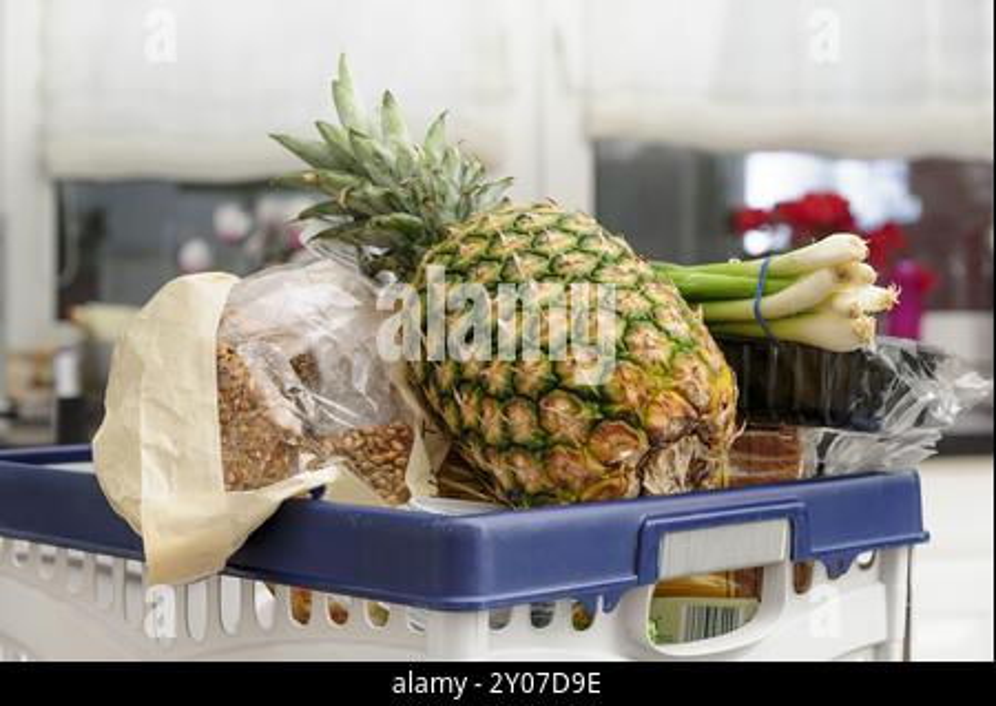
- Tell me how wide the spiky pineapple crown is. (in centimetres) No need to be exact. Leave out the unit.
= 11
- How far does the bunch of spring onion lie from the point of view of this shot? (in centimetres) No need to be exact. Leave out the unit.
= 118
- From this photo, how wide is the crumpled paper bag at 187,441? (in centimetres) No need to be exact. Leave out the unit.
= 15
